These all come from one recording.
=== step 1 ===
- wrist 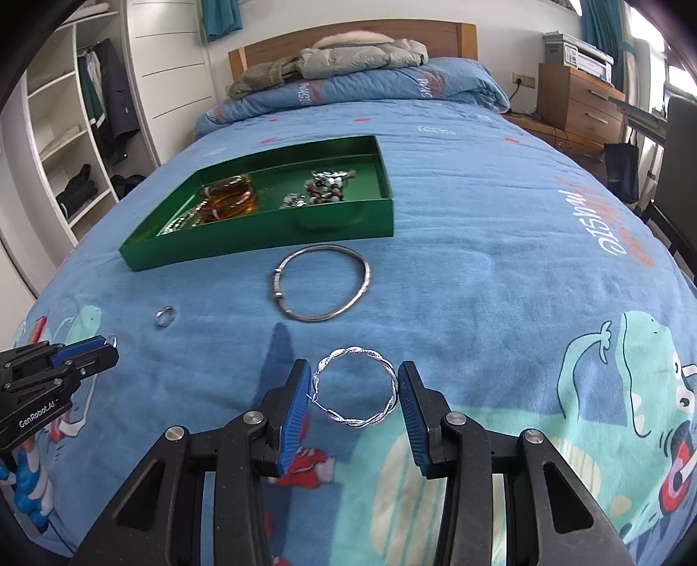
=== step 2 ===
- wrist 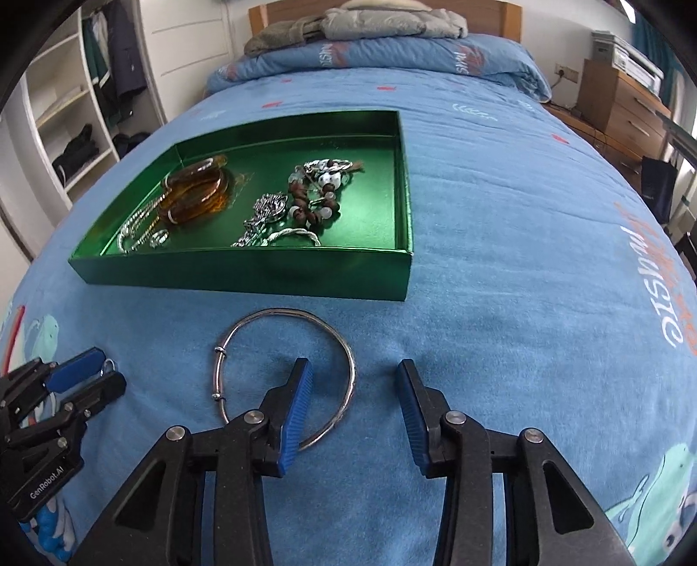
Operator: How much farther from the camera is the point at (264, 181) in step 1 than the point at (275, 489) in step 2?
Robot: 24.8cm
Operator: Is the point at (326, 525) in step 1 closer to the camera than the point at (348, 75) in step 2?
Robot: yes
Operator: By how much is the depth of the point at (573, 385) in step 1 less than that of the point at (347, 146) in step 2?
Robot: 13.8cm
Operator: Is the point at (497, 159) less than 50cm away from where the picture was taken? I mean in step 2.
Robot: yes
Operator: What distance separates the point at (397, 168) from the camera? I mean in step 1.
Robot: 31.9cm
